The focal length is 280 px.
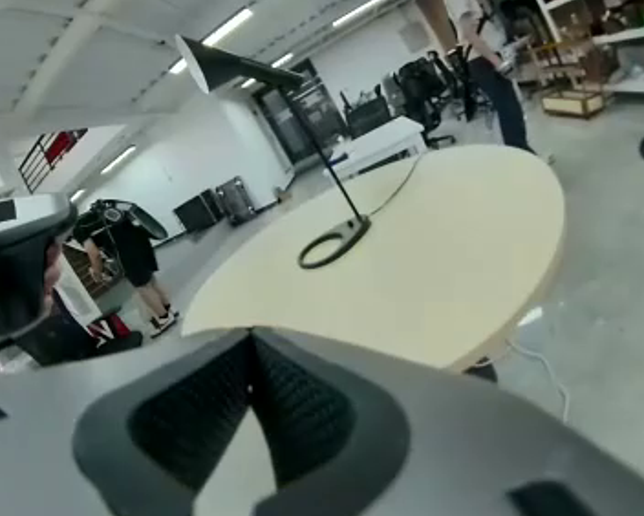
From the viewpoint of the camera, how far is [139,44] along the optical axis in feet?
6.281

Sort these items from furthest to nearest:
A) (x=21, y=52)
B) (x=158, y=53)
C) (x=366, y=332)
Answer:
1. (x=158, y=53)
2. (x=21, y=52)
3. (x=366, y=332)

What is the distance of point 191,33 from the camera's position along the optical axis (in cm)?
231.4

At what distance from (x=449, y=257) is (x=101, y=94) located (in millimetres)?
4018

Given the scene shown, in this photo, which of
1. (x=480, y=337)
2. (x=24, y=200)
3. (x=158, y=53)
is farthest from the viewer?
(x=158, y=53)

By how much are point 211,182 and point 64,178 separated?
2860mm

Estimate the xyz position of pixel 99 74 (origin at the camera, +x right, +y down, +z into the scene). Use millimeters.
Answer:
(-2398, -1964, 1919)

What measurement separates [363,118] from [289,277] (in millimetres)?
2339

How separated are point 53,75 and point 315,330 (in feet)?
9.399

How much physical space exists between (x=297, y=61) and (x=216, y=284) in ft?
16.906

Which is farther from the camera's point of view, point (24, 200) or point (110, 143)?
point (110, 143)

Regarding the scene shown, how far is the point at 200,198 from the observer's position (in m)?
4.532

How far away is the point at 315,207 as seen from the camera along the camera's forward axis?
1041 mm

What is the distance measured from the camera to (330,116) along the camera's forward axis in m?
4.851

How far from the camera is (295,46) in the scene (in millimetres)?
4049

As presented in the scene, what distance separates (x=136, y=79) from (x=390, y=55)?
4452 mm

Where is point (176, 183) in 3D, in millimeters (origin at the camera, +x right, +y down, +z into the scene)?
(-2665, -1308, 4451)

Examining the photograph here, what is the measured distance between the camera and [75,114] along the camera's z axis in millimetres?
2128

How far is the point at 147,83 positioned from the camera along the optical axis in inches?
110.79

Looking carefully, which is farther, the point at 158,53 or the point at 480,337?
the point at 158,53

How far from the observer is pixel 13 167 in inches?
55.13

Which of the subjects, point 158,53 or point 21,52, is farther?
point 158,53

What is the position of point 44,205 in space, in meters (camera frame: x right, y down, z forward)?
(-0.191, -0.027, 0.129)
